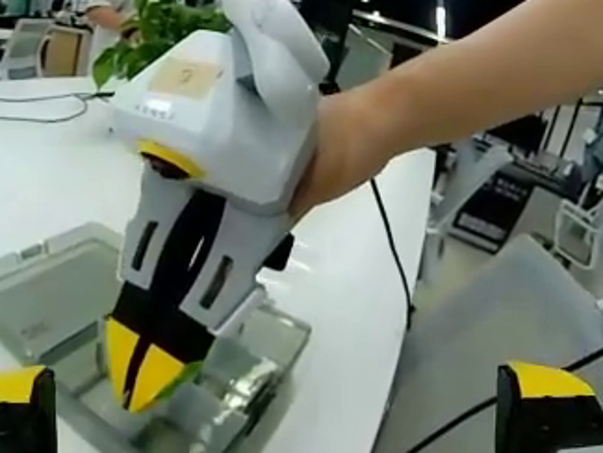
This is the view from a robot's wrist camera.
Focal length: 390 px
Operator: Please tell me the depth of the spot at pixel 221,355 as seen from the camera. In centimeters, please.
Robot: I'd say 28.8 cm.
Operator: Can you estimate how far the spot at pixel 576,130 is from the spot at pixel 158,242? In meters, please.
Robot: They're about 4.963 m apart.
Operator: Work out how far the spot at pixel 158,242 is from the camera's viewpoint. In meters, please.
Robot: The spot at pixel 158,242 sits about 0.180 m away.
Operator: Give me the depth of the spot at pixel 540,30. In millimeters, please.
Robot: Maybe 178 mm.
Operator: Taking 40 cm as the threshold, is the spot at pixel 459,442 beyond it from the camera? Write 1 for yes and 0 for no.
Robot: 0
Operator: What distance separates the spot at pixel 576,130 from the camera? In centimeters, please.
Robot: I'd estimate 368.9 cm.
